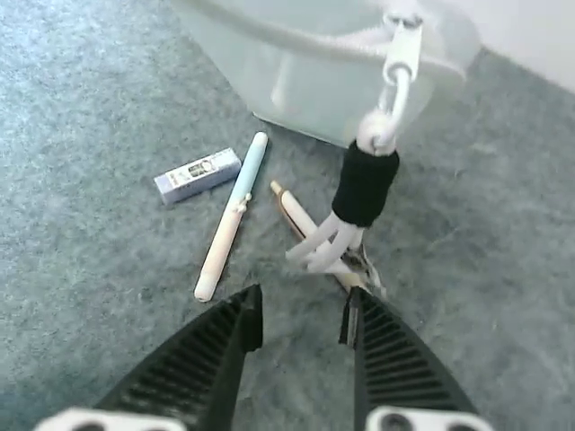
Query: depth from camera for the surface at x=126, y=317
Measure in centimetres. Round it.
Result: 24
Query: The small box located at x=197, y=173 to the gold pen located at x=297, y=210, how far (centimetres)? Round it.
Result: 8
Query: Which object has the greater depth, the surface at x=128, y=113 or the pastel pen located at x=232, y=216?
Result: surface at x=128, y=113
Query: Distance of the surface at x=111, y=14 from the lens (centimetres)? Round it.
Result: 41
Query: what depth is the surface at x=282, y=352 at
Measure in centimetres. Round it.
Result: 24
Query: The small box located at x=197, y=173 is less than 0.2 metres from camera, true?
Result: No
